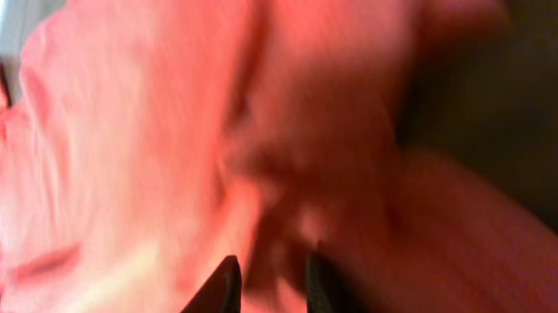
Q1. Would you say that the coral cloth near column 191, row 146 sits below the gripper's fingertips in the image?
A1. no

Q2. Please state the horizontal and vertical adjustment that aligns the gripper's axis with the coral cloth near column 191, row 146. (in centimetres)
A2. left: 3.5, up: 2.4

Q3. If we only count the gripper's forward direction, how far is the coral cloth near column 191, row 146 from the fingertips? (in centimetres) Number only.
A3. 5.4

